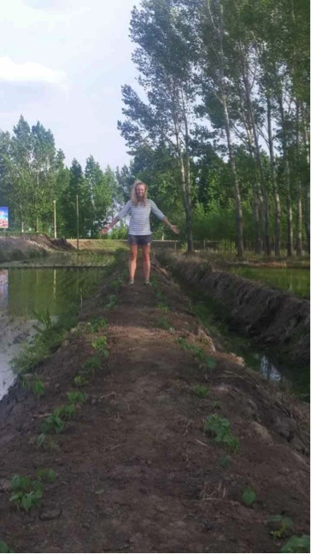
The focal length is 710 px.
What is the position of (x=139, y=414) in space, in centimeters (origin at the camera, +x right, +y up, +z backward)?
(-11, -96, -496)

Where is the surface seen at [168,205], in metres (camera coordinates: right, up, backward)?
(0.63, 3.38, -33.41)

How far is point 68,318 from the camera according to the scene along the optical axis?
13.0 m

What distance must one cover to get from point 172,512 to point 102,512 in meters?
0.33

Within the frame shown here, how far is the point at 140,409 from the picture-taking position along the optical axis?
5078 mm

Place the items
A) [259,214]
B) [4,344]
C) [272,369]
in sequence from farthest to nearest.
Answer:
[259,214]
[4,344]
[272,369]

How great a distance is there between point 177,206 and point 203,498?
106 ft

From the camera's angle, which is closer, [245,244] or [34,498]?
[34,498]

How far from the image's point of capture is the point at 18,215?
4131cm

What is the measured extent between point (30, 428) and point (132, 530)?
2304mm

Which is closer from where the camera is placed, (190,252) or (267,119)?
(267,119)

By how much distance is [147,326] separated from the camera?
8977 millimetres

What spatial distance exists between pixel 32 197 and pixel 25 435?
33.3 metres

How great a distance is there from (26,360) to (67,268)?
25.4m

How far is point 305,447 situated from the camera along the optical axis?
5.48 m

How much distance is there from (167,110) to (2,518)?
31.0 m

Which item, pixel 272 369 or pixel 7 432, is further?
pixel 272 369

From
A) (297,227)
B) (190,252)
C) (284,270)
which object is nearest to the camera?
(284,270)

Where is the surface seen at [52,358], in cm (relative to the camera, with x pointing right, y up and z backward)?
(-127, -101, -871)

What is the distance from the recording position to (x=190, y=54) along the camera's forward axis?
87.7 feet

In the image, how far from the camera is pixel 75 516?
3299 millimetres

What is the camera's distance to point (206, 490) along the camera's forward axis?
358 centimetres

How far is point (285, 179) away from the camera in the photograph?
10.9m
